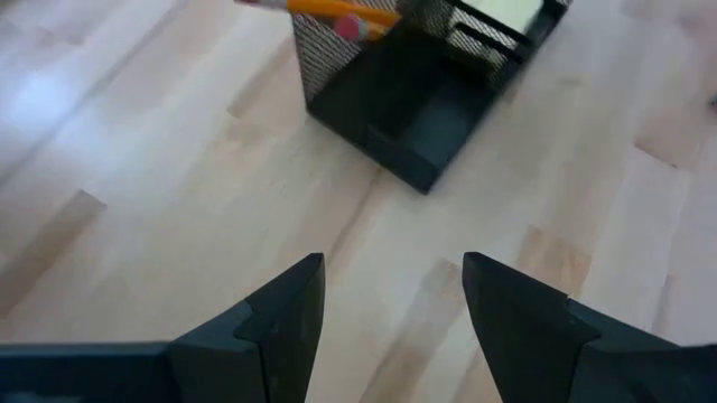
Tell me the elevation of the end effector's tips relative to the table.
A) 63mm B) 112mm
B) 112mm
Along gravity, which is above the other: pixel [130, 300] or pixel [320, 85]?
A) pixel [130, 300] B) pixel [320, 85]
B) pixel [320, 85]
